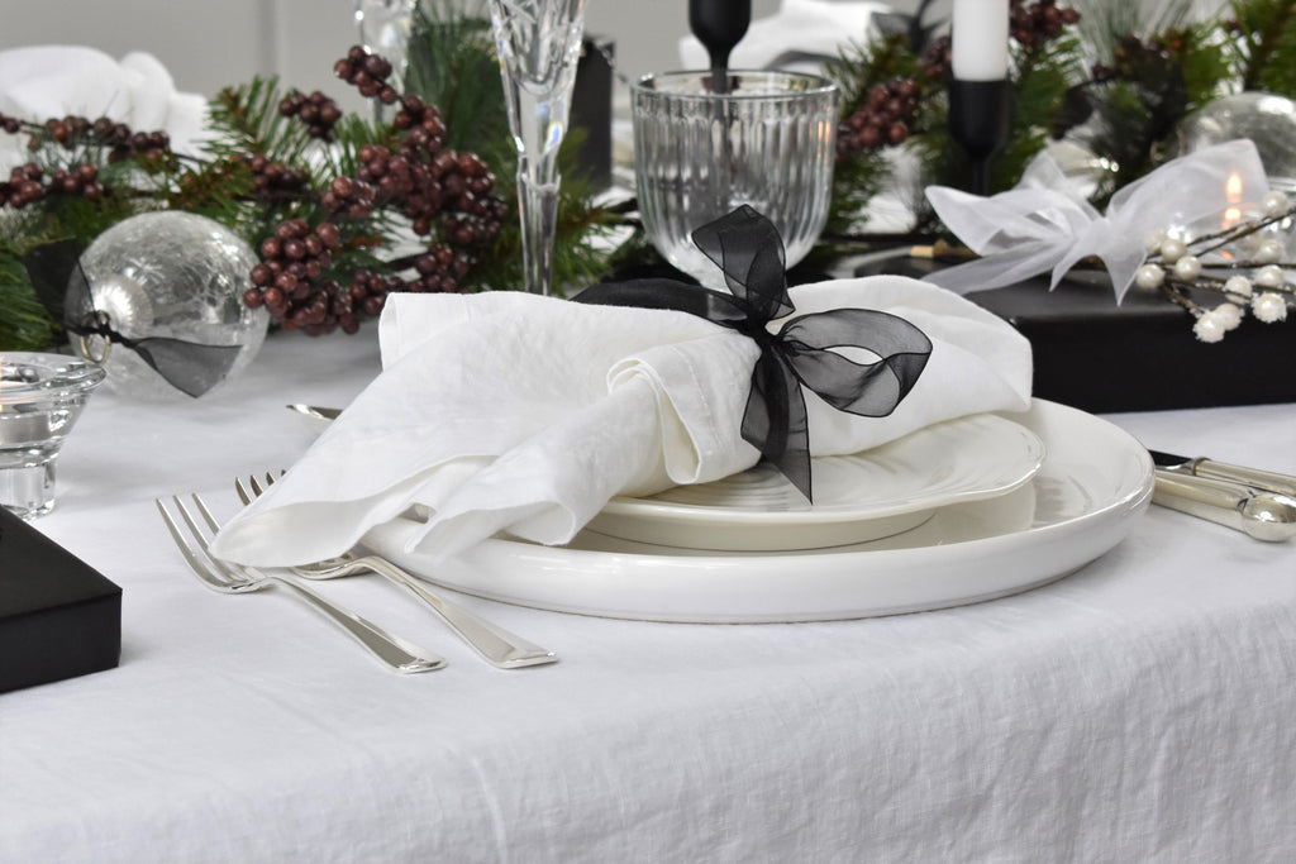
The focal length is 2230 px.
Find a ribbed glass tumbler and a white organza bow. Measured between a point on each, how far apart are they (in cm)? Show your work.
Ribbed glass tumbler: at (733, 157), depth ≈ 103.4 cm
White organza bow: at (1080, 225), depth ≈ 105.2 cm
Offset in the image plane ≈ 16.7 cm
Depth offset = 105.2 - 103.4 = 1.8 cm
Total distance = √(offset in the image plane² + depth offset²) = √(16.7² + 1.8²) = 16.8 cm
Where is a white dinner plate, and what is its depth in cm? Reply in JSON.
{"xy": [852, 574], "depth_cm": 69.6}
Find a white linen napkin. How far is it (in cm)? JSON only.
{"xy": [582, 413], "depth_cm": 73.4}
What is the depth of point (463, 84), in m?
1.237
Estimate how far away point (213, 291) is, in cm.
99.1
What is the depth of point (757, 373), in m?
0.779
